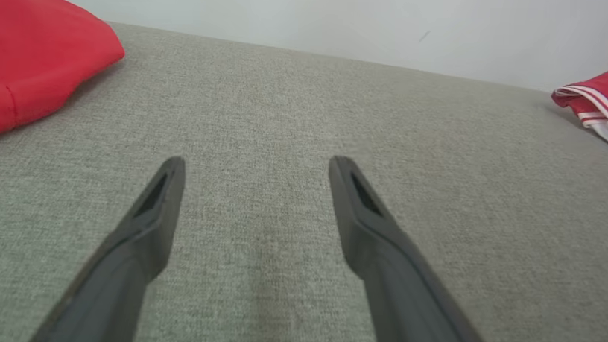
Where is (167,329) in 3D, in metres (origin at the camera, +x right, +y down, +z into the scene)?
(-0.047, 0.054, 0.124)

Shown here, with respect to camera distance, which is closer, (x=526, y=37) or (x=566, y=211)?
(x=566, y=211)

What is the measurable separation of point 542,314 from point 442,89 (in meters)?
0.22

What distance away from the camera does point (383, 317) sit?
7.5 cm

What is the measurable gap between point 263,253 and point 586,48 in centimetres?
66.5

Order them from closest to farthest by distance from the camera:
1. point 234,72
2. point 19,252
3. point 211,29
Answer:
point 19,252, point 234,72, point 211,29

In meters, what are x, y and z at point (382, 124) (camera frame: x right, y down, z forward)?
(0.052, -0.032, 0.254)

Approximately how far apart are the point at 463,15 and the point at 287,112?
41.4cm

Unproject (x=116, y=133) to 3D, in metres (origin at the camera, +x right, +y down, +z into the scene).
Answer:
(-0.100, -0.020, 0.181)

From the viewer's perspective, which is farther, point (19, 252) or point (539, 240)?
point (539, 240)

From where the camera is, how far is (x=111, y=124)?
0.19 meters

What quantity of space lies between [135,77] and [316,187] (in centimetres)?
14.4

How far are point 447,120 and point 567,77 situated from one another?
0.47m

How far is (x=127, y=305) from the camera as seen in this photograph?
2.71 inches

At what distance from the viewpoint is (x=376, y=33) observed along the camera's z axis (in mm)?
521

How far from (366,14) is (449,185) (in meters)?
0.36

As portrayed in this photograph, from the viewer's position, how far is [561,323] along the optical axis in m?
0.17

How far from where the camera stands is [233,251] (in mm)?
151

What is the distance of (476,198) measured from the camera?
0.712 ft

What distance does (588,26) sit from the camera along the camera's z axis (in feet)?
1.86

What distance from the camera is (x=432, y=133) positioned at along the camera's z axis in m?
0.26

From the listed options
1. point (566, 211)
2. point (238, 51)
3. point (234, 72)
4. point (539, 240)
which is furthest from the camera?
point (238, 51)

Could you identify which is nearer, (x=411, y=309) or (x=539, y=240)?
(x=411, y=309)
